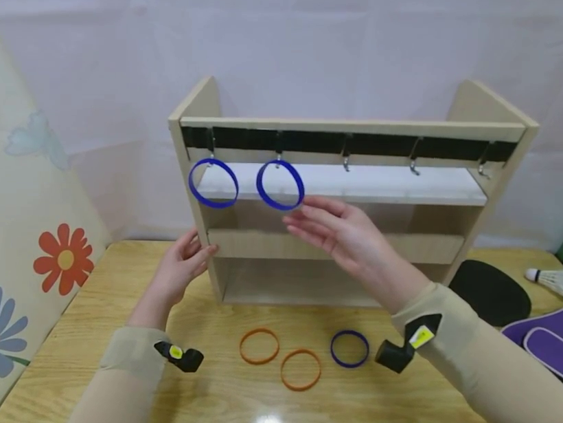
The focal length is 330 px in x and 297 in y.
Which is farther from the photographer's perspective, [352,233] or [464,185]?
[464,185]

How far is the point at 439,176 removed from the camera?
1.686 feet

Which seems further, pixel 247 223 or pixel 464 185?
pixel 247 223

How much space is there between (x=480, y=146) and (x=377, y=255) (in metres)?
0.188

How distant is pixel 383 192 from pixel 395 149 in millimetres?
74

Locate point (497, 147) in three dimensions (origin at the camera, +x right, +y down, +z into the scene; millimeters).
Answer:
(251, -82, 390)

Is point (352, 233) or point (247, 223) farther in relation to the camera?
point (247, 223)

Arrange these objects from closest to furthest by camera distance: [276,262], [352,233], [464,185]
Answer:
[352,233]
[464,185]
[276,262]

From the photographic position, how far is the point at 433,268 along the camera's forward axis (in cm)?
53.9

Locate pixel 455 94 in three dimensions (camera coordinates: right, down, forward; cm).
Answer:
(27.9, -20.6, 54.3)

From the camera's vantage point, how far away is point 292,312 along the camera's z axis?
612 mm

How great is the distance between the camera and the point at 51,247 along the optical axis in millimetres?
593

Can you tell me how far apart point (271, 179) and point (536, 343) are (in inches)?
19.59

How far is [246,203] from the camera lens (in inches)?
28.00

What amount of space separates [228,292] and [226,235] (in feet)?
0.582

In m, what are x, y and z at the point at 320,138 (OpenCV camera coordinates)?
(0.045, -0.093, 0.390)

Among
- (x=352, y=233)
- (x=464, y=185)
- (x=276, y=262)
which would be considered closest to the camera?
(x=352, y=233)

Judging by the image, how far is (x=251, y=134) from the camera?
1.268 feet

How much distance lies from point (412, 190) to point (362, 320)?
290 mm

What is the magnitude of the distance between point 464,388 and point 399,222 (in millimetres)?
437

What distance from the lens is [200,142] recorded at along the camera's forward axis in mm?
390

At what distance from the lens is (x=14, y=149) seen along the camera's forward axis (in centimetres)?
52.9

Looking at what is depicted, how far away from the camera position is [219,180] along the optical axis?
46.0 cm
